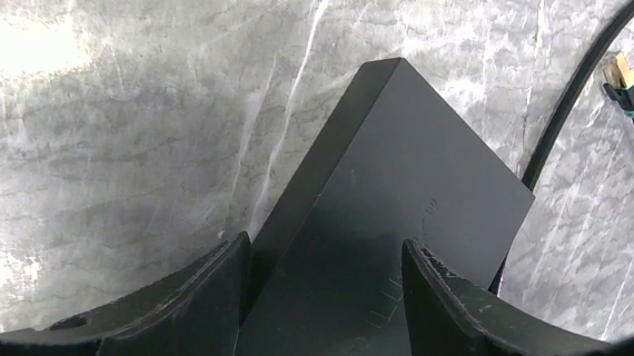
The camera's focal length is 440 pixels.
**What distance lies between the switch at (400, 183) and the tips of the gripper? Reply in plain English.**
Estimated at 0.036 meters.

